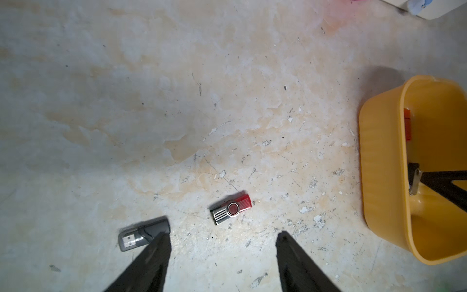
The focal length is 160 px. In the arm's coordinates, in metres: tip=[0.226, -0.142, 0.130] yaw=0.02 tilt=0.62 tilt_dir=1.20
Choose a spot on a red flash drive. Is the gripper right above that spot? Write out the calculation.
Red flash drive: at (229, 210)
Where the gripper would land: (202, 197)
Gap right in the picture: about 0.034 m
Gap up in the picture: about -0.016 m
Picture right, in the arm's axes = (cos(yaw), sin(yaw)) = (cos(0.02), sin(0.02)) = (1.000, 0.020)
Picture up, in the arm's axes = (-sin(yaw), cos(yaw)) = (-0.020, 1.000)
Move = gap right * picture right + gap up * picture up = 0.034 * (1.000, 0.020) + (-0.016) * (-0.020, 1.000) = (0.034, -0.015) m
Goal = tip + move = (0.226, -0.142) + (0.034, -0.015) = (0.260, -0.157) m
Length of the move = sqrt(0.034^2 + (-0.015)^2) = 0.037 m
Lined up (within 0.02 m)? 0.037 >= 0.02, so no
